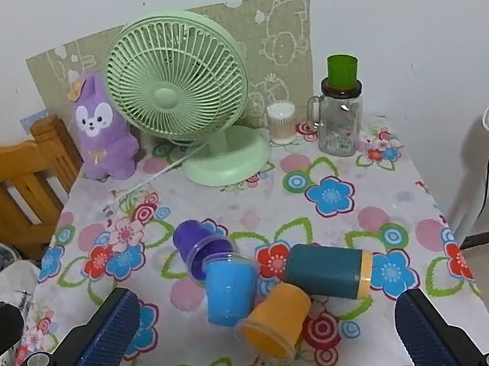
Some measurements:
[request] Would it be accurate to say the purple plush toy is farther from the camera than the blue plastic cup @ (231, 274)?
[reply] yes
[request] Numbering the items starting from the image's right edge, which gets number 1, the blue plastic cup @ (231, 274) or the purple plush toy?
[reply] the blue plastic cup
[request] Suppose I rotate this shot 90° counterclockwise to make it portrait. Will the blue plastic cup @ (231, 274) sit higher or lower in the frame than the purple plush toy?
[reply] higher
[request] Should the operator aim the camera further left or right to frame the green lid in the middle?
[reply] right
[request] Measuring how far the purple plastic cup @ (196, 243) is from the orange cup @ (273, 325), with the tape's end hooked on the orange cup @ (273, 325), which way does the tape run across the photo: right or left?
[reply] left
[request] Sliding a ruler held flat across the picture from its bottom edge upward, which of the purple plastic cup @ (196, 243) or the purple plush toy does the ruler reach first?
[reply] the purple plastic cup
